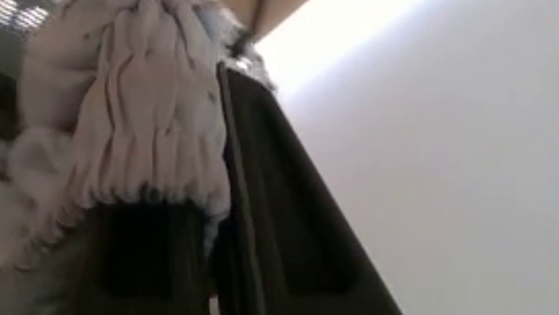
Depth of pixel (366, 77) from the viewer? Report lengths in mm. No need to be exact.
=> Around 1004 millimeters
Need depth of pixel (303, 89) from the camera. Report lengths in mm. No need to be exact.
=> Around 1074 millimeters
distance from pixel (366, 153) to pixel (494, 283)? Report lengths in mm. No need to be exact.
=> Around 237 millimeters
Pixel (494, 283) — depth? Report lengths in mm. No need to be exact.
=> Around 878 millimeters
Tell me the distance from the viewpoint to pixel (430, 204). Report lengths in mm. No need to be exact.
=> Around 934 millimeters
Check whether the distance from the camera to pixel (496, 204) is below 490 millimeters. Return a boolean.
=> False
What's the spatial distance between pixel (430, 204) and pixel (303, 89)? Report lengths in mm. No need to be exact.
=> Around 269 millimeters
